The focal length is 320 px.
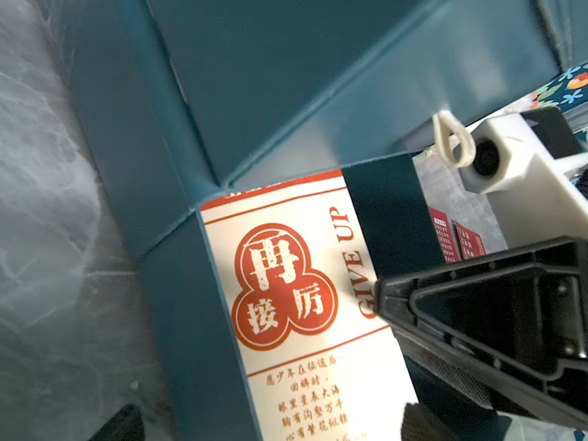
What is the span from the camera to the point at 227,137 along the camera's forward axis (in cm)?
8.2

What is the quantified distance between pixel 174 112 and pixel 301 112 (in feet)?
0.149

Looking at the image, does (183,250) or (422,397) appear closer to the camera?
(183,250)

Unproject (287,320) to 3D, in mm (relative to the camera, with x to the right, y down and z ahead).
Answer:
(-3, 45, 148)

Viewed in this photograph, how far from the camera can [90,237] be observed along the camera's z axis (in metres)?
0.133

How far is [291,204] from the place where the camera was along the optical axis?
0.164m

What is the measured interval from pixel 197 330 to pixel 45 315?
0.061 m

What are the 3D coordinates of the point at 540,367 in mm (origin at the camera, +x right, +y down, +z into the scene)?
(86, 49, 112)

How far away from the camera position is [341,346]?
149 mm

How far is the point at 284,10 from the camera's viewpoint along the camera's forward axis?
0.063 metres

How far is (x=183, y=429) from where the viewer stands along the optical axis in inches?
4.85

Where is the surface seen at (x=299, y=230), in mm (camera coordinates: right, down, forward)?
(2, 5, 161)

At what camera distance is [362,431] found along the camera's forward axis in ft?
0.464

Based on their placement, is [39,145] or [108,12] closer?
[108,12]

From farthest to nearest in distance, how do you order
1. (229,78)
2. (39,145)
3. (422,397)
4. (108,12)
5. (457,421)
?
(422,397)
(457,421)
(39,145)
(108,12)
(229,78)

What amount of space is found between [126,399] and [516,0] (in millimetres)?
162

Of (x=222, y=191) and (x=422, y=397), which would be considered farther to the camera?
(x=422, y=397)

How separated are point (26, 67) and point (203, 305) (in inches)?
5.23

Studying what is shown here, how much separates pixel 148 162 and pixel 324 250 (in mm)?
90

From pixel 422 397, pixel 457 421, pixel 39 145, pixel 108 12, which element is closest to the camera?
pixel 108 12

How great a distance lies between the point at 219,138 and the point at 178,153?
0.017 metres

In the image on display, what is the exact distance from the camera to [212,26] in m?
0.077

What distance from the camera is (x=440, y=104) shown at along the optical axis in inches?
4.42
